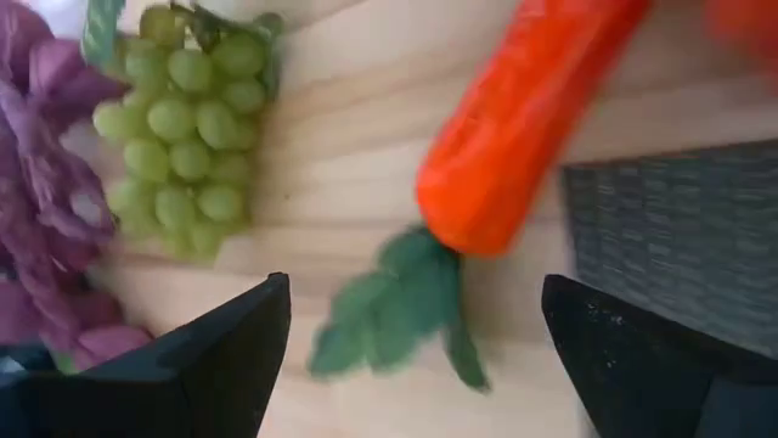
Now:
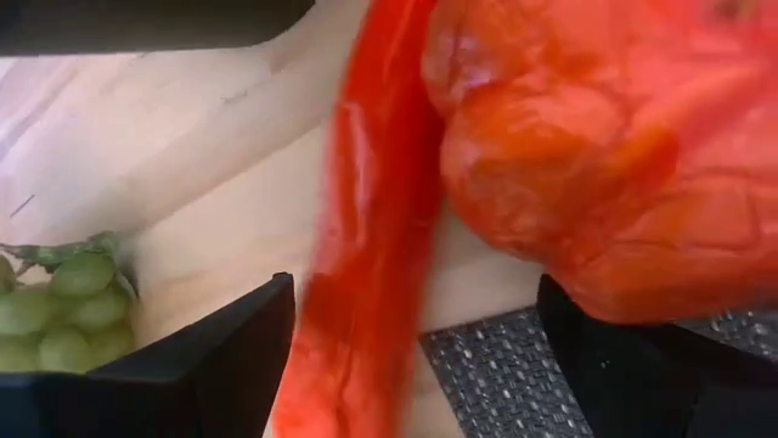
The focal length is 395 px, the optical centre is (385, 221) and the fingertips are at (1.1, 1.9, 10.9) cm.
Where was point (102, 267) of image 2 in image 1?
[259, 51]
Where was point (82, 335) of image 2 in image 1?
[230, 111]
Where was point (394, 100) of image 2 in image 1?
out of view
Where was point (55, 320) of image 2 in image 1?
[212, 89]
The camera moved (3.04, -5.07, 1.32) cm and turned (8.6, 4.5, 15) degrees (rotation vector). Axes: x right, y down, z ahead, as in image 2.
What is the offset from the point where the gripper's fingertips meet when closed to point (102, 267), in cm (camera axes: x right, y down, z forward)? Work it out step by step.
In image 1: (259, 51)
Lens distortion: small
Without the rotation = (259, 51) rotated by (-8.6, -4.5, -15) degrees = (199, 154)
Parallax in y = 154 - 267 = -113 px
Pixels from centre = 154 - 221 = -67 px
Depth = (focal length × move down - pixels from centre × move ahead) / parallax = (395 × (-5.07) - (-67) × 1.32) / (-113) = (-2002.65 - (-88.44)) / (-113) = -1914.21 / (-113) = 16.9 cm
Right of the camera ≈ -12.3 cm
Down from the camera ≈ 2.0 cm
Offset = (right, down, depth) - fingertips = (-12.3, 2.0, 16.9) - (1.1, 1.9, 10.9) = (-13.4, 0.1, 6.0) cm
Between the fingers? no
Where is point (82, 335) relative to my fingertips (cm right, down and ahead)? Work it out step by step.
In image 1: (230, 111)
Lens distortion: small
Without the rotation = (230, 111) rotated by (-8.6, -4.5, -15) degrees = (181, 217)
Parallax in y = 217 - 335 = -118 px
Pixels from centre = 217 - 221 = -4 px
Depth = (focal length × move down - pixels from centre × move ahead) / parallax = (395 × (-5.07) - (-4) × 1.32) / (-118) = (-2002.65 - (-5.28)) / (-118) = -1997.37 / (-118) = 16.9 cm
Right of the camera ≈ -13.2 cm
Down from the camera ≈ 4.9 cm
Offset = (right, down, depth) - fingertips = (-13.2, 4.9, 16.9) - (1.1, 1.9, 10.9) = (-14.3, 3.0, 6.0) cm
Between the fingers? no
